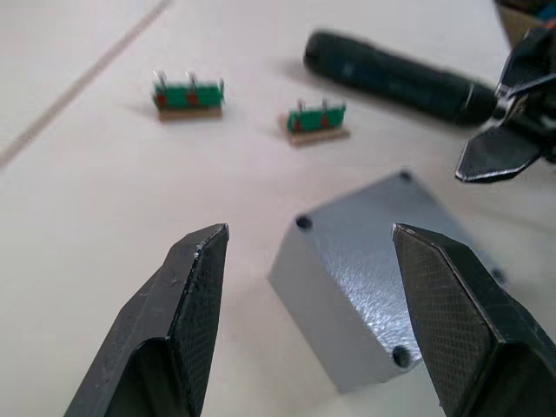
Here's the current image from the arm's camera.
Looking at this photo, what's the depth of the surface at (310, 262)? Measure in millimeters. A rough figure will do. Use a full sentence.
The camera is separated from the surface at (310, 262) by 141 millimetres.
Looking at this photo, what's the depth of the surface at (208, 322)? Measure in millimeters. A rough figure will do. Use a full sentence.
The camera is separated from the surface at (208, 322) by 75 millimetres.
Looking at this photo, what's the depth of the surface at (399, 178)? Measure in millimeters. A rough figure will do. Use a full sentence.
The camera is separated from the surface at (399, 178) by 174 millimetres.
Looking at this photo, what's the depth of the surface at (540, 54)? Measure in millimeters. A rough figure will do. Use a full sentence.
The camera is separated from the surface at (540, 54) by 177 millimetres.
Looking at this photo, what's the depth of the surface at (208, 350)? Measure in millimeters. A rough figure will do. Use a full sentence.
The camera is separated from the surface at (208, 350) by 74 millimetres.
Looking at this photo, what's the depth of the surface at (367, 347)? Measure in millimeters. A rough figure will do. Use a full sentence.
The camera is separated from the surface at (367, 347) by 126 millimetres.
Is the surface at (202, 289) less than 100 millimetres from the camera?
Yes
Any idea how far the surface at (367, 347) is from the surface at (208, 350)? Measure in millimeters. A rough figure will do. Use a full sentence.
The segment joining the surface at (367, 347) and the surface at (208, 350) has a length of 73 millimetres.
